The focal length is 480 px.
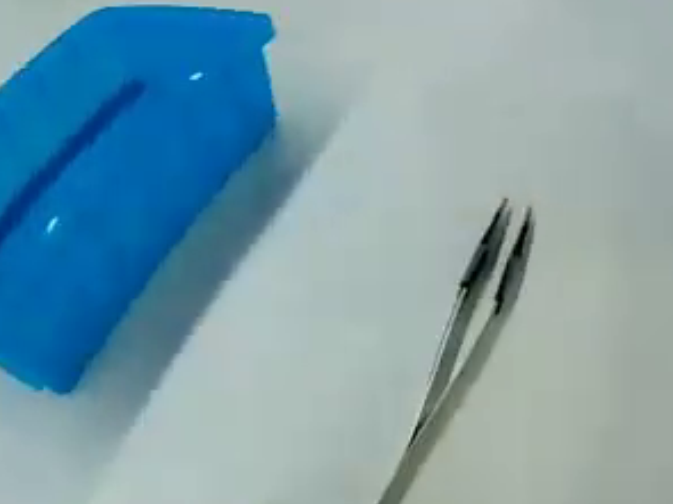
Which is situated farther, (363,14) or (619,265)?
(363,14)

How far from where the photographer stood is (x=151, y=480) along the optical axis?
0.133 m

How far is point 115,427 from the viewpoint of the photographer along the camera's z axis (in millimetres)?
144

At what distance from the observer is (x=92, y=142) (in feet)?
0.736

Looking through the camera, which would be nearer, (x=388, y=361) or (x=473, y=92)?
(x=388, y=361)

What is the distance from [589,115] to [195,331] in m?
0.206

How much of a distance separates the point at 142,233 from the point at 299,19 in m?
0.186

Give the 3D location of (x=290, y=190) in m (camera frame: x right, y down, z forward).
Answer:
(-0.018, -0.025, 0.194)

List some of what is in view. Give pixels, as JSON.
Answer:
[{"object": "container", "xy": [83, 185]}]

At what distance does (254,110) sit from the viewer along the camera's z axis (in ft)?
0.648

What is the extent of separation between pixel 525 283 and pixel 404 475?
0.079 m

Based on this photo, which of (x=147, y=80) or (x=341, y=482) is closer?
(x=341, y=482)

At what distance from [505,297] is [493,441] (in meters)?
0.049

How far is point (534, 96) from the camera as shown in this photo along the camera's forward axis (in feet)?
0.716

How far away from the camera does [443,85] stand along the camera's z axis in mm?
226

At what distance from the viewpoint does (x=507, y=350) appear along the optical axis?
0.148m

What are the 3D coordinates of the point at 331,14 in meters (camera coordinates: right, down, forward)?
(-0.003, -0.149, 0.277)

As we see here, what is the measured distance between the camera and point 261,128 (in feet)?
0.680
